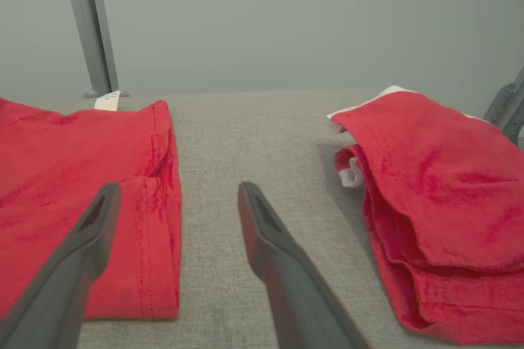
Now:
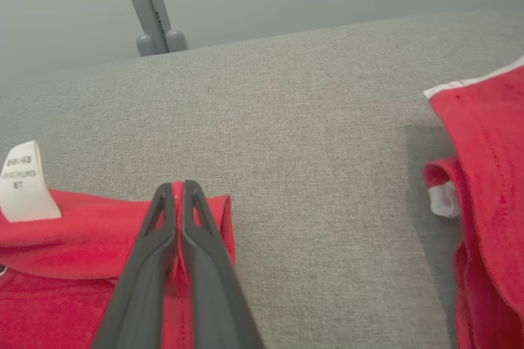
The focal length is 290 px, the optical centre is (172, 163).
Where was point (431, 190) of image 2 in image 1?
[340, 172]
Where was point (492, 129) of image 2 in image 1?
[371, 125]
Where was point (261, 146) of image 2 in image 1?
[217, 154]
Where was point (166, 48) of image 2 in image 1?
hidden
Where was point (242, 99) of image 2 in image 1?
[198, 125]
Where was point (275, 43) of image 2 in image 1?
[217, 94]
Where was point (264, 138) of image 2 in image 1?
[219, 149]
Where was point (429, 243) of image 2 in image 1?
[345, 209]
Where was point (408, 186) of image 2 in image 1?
[325, 177]
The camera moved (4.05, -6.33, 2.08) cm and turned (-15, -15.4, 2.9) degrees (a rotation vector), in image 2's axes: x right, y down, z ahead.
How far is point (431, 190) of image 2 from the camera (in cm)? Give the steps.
Match in image 1: (340, 172)
Lens distortion: too large to triangulate
Estimated depth ≈ 14.3 cm
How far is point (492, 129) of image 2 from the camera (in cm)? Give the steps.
Match in image 1: (371, 125)
Lens distortion: too large to triangulate
Estimated depth ≈ 11.6 cm
